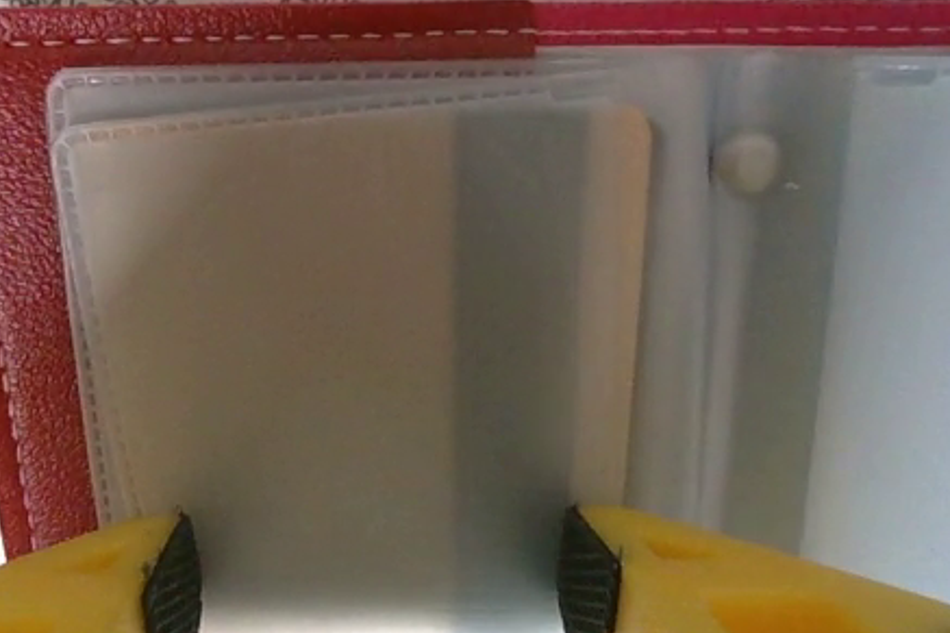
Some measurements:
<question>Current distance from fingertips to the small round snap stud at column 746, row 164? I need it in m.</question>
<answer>0.056 m.</answer>
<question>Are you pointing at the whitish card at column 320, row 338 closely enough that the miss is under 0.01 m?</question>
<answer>No.</answer>
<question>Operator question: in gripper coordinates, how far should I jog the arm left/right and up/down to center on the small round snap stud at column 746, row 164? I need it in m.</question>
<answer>0.036 m to the right, then 0.042 m up.</answer>
